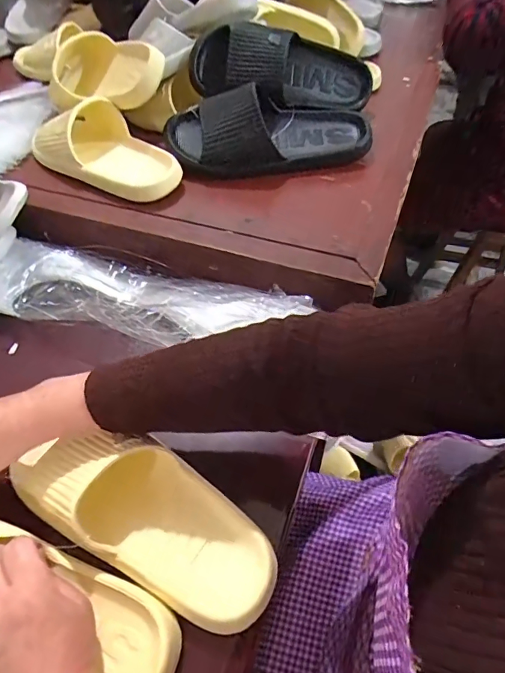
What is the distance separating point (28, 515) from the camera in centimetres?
38.9

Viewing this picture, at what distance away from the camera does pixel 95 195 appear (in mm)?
571

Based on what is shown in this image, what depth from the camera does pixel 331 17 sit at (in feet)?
2.376

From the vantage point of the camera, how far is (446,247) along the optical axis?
1.447 meters

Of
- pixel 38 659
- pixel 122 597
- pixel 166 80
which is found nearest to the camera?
pixel 38 659

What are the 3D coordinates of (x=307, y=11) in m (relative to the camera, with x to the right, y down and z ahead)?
(0.094, -0.556, 0.759)

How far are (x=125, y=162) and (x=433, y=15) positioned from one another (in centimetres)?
87.0

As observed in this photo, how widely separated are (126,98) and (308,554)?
62.8cm

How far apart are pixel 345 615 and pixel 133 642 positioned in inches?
9.29

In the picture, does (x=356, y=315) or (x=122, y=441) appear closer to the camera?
(x=356, y=315)

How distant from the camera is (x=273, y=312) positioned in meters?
0.456

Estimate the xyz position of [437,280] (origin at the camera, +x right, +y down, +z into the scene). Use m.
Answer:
(0.709, -0.213, 1.700)

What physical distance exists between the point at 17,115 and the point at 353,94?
1.721ft

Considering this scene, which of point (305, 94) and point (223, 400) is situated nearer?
point (223, 400)

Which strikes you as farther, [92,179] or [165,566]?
[92,179]

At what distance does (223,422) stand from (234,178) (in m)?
0.381

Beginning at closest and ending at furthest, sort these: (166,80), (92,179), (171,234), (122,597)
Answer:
(122,597) < (171,234) < (92,179) < (166,80)

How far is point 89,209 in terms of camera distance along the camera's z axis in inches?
21.61

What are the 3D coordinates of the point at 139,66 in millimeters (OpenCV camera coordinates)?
(-149, -356, 586)

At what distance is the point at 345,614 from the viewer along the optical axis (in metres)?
0.456

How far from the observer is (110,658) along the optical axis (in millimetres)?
316

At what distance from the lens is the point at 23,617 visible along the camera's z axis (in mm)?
275

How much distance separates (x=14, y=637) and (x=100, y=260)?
0.417 m
